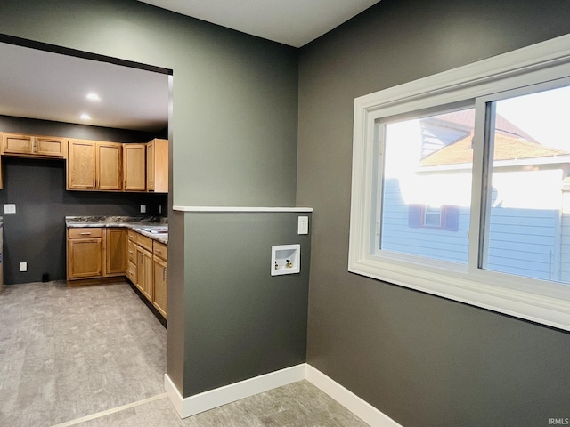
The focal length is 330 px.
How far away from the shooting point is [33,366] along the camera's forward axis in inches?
101

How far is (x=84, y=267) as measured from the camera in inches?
196

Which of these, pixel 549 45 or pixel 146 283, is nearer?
pixel 549 45

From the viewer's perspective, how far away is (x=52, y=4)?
175cm

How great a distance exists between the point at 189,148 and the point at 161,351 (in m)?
1.83

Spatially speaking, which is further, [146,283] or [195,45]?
[146,283]

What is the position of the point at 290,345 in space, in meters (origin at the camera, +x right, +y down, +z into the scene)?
(0.04, 0.98, 2.46)

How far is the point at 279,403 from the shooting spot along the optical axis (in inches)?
86.0

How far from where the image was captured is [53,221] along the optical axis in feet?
17.0

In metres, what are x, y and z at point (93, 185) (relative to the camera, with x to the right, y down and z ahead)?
(-3.00, -0.44, 5.20)

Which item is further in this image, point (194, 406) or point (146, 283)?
point (146, 283)

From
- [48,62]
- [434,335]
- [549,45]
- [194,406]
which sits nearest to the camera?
[549,45]

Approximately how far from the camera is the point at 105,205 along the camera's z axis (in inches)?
219

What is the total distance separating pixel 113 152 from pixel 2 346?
3263mm

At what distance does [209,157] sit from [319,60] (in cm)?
105

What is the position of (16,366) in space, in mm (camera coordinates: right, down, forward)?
(-2060, 1172, 2553)

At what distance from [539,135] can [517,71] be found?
281mm

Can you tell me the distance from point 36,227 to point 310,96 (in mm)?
4843

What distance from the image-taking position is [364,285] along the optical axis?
2047 mm

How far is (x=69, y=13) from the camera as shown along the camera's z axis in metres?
1.79

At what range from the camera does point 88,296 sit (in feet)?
14.6

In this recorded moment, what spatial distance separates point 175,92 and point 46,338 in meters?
2.62

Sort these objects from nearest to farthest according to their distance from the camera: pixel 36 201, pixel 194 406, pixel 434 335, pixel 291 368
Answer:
pixel 434 335
pixel 194 406
pixel 291 368
pixel 36 201
